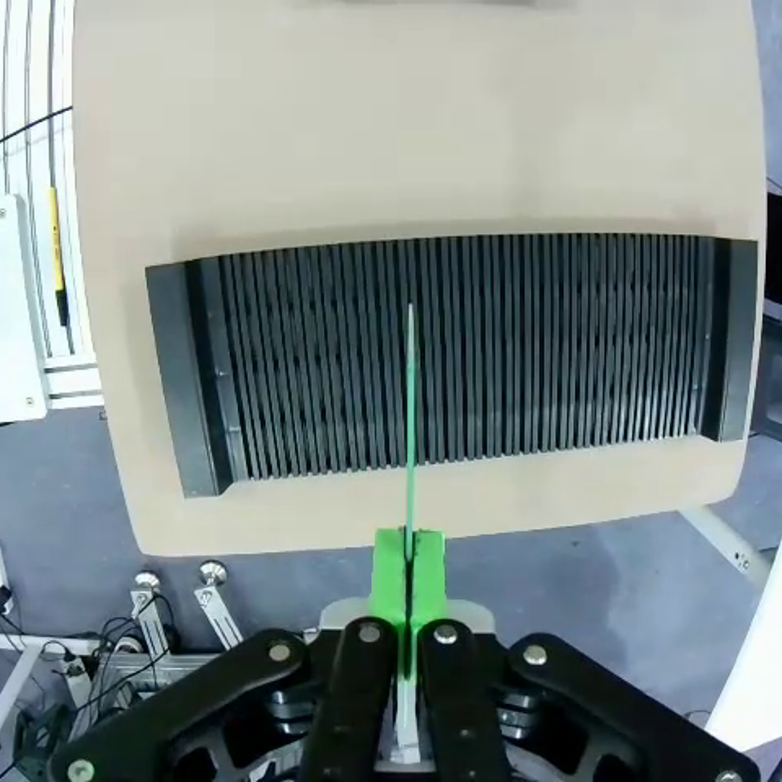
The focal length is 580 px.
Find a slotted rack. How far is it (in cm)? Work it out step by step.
Pixel: (528, 351)
Edges: (447, 236), (472, 459)
Apparent size = √((472 - 447)² + (459 - 236)²) = 224 px
Physical size ≈ 17.7 cm
Depth = focal length · physical size / apparent size = 580 · 17.7 / 224 = 45.8 cm
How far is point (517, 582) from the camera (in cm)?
158.1
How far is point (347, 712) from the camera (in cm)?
8.5
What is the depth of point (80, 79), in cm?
36.3
